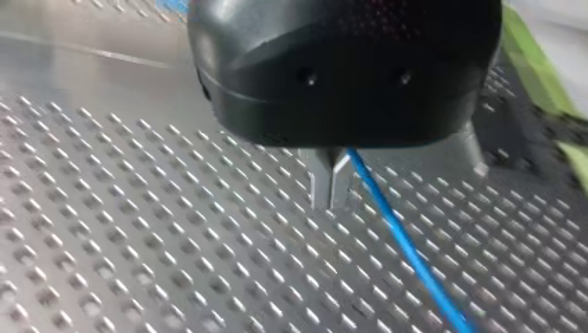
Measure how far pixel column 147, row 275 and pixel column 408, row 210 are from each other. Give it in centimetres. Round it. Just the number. 17
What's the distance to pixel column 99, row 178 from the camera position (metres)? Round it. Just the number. 0.26
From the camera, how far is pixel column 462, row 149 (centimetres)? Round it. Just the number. 35
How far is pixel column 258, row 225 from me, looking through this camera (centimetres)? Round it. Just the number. 26
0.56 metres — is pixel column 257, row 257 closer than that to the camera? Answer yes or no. Yes.
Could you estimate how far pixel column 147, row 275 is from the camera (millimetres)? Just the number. 225
